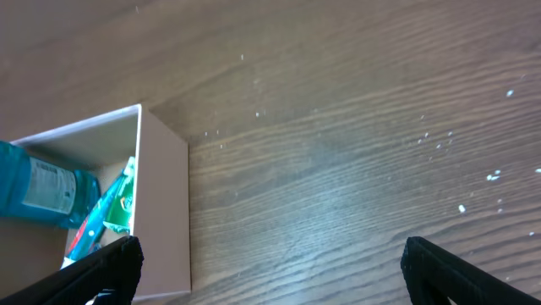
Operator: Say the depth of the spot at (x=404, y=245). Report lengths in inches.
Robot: Approximately 10.5 inches
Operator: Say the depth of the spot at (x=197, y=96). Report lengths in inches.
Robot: Approximately 16.4 inches
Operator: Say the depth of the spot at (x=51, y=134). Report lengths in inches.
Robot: Approximately 12.5 inches
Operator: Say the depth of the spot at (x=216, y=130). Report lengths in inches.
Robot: Approximately 15.0 inches
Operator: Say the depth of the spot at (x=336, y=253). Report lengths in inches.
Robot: Approximately 11.1 inches
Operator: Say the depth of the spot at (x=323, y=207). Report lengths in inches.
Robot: Approximately 11.9 inches
